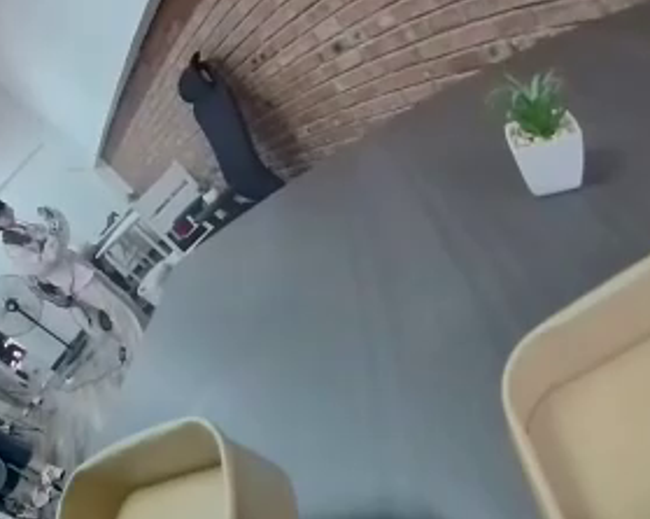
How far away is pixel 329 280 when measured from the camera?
1.155 feet

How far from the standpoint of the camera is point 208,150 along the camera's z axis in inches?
88.18

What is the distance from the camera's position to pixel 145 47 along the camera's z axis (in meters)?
1.691

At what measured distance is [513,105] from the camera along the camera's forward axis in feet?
0.862

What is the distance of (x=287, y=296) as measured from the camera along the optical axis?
37.2cm

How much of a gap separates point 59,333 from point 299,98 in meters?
4.130

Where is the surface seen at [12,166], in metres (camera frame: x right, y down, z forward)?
(-3.596, -1.395, 3.276)

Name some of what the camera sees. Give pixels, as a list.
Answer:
- small potted plant (543,136)

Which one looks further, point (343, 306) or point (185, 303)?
point (185, 303)

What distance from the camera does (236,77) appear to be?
155.7cm

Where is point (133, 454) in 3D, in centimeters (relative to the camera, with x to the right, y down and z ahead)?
(-9.2, 9.4, 13.5)

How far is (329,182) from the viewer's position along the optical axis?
54.7cm

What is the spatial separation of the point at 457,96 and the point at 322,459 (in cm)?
53.5

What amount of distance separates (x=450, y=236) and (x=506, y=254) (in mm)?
57

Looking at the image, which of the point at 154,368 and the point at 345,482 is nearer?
the point at 345,482

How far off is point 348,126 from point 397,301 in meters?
1.272

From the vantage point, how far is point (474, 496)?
0.146m

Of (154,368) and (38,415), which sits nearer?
(154,368)
